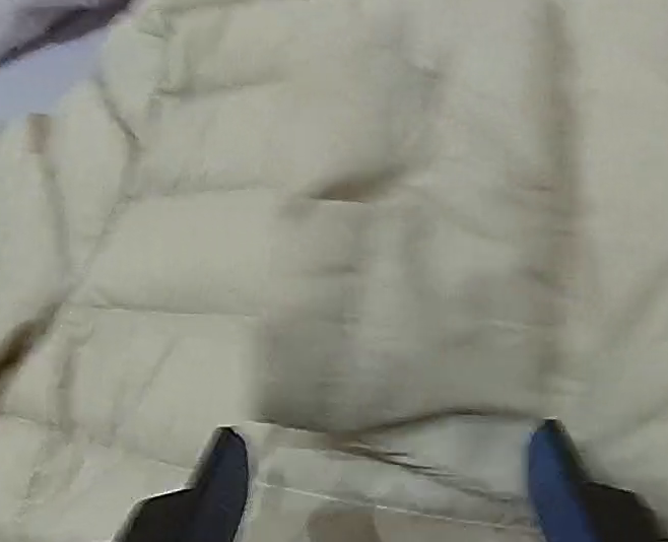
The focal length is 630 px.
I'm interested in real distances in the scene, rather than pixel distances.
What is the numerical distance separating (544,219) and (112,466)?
13.8cm

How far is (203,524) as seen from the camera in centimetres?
9.2

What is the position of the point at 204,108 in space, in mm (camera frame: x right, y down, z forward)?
(-48, -60, 223)

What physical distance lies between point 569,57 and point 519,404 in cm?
10.3

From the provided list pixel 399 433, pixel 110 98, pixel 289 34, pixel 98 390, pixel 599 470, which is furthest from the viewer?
pixel 110 98

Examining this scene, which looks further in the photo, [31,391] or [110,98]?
[110,98]

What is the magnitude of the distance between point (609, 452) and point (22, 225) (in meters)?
0.226

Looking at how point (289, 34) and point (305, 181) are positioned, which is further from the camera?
point (289, 34)

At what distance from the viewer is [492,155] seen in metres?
0.163

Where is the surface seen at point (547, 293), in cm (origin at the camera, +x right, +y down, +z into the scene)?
(4.9, 0.5, 13.9)

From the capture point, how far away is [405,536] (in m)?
0.125

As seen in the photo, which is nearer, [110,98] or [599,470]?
[599,470]

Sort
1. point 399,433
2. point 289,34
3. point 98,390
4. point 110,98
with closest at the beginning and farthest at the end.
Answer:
point 399,433
point 98,390
point 289,34
point 110,98

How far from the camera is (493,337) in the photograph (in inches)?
5.50

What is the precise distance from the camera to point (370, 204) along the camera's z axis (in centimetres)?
17.3

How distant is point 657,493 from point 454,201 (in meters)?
0.089

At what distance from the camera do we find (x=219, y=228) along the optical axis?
0.193m

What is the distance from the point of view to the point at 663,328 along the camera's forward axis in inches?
4.87

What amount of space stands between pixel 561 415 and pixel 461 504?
29 mm

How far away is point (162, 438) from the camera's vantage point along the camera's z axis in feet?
0.542

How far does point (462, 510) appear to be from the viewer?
0.123 meters

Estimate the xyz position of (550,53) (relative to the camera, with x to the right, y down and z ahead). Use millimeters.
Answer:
(63, -65, 170)

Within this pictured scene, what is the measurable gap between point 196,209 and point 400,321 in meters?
0.085
